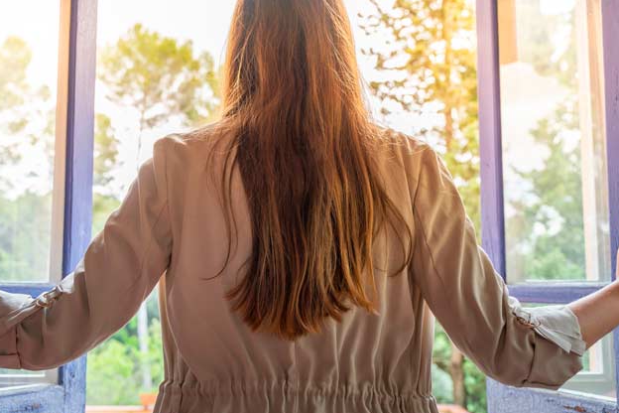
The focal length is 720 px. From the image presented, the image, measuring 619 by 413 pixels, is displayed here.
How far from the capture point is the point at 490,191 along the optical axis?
181cm

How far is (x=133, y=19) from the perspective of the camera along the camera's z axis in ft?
16.9

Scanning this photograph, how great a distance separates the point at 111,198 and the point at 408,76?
2498 millimetres

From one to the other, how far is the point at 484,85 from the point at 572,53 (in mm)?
220

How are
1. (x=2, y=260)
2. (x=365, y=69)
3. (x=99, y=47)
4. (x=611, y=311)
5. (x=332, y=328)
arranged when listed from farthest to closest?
(x=99, y=47), (x=365, y=69), (x=2, y=260), (x=611, y=311), (x=332, y=328)

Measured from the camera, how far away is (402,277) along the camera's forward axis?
112 cm

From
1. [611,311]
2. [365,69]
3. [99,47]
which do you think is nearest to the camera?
[611,311]

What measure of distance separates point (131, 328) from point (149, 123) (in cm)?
154

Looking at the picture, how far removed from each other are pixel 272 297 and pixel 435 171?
0.34 m

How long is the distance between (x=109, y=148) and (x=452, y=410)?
299 cm

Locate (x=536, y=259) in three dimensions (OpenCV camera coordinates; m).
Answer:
(0.57, 0.13, 1.82)

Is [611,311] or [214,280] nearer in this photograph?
[214,280]

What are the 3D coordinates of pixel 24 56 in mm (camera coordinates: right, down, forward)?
(-730, -385, 1804)

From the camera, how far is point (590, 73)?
167 cm

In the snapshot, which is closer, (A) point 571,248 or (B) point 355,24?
(A) point 571,248

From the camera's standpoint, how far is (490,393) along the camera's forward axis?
73.6 inches

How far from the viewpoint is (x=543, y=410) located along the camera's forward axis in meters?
1.67

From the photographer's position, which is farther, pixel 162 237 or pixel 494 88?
pixel 494 88

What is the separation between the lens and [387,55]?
12.7 ft

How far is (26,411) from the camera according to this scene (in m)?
1.62

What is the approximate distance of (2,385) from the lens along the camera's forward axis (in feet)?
5.38

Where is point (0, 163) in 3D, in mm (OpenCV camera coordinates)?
(-763, -106, 1740)

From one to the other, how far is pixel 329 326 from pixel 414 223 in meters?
0.21
